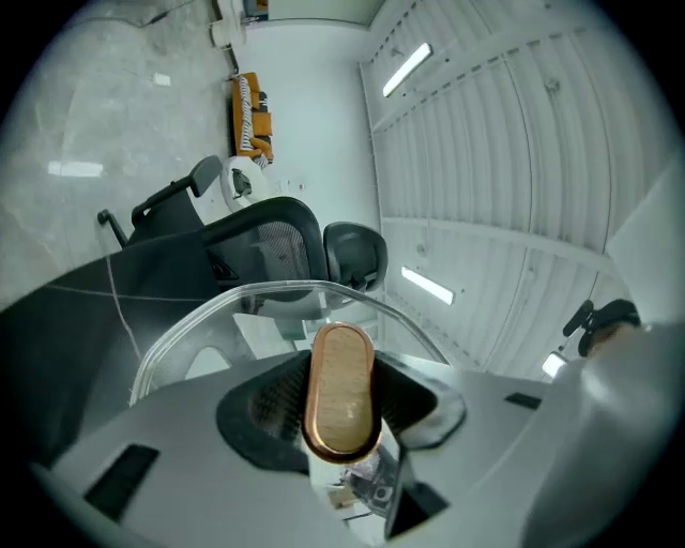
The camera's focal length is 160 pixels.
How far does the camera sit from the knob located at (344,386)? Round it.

0.09 m

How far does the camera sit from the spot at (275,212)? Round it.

0.27 m

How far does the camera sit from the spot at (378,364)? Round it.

0.10 m

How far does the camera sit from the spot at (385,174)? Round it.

3.08 m

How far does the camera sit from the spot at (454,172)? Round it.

1.62 m

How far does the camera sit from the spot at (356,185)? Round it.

3.17 m

